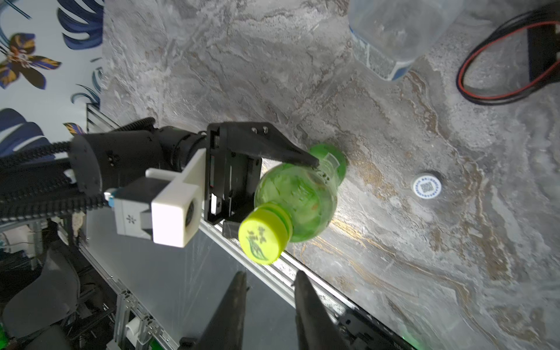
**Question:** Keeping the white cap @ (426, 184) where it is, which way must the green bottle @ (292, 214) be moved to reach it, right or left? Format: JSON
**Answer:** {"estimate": "right"}

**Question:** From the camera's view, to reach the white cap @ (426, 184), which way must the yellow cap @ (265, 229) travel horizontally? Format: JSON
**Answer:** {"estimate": "right"}

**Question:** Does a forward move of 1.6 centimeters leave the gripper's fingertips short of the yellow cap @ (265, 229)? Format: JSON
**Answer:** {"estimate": true}

